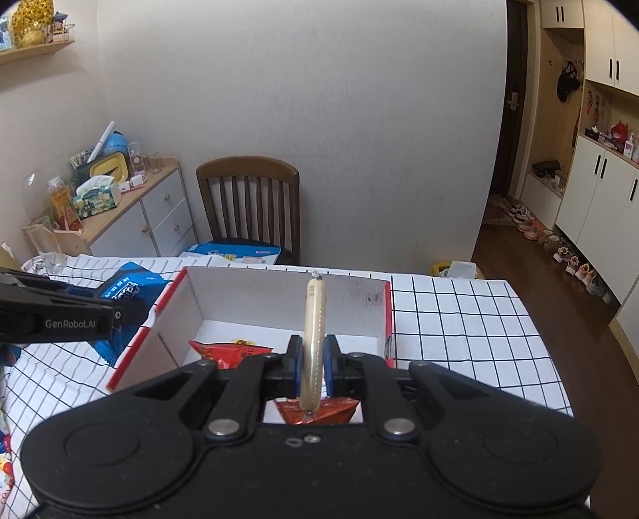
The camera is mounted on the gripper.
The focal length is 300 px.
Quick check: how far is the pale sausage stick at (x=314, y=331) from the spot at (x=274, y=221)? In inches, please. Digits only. 41.5
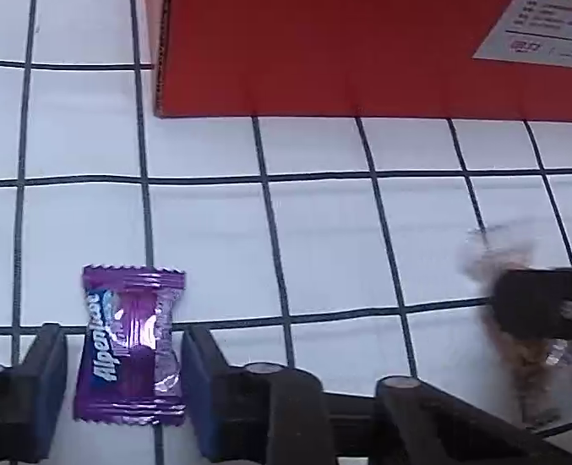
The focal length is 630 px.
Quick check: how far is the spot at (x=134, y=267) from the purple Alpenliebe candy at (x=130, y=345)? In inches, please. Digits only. 0.9
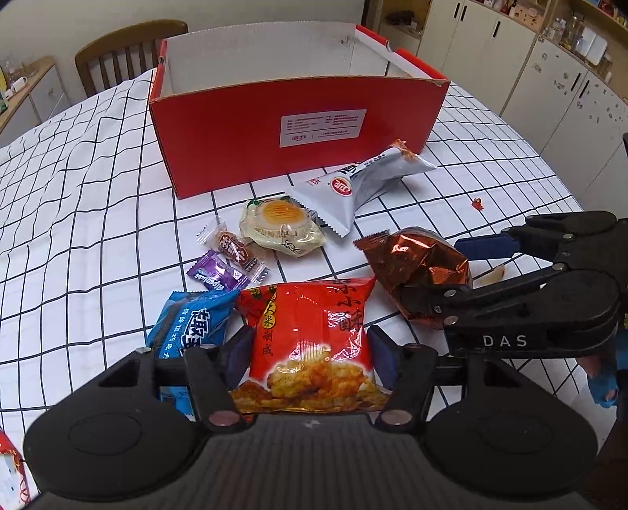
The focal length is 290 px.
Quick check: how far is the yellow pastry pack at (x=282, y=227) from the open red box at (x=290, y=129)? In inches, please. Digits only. 3.5
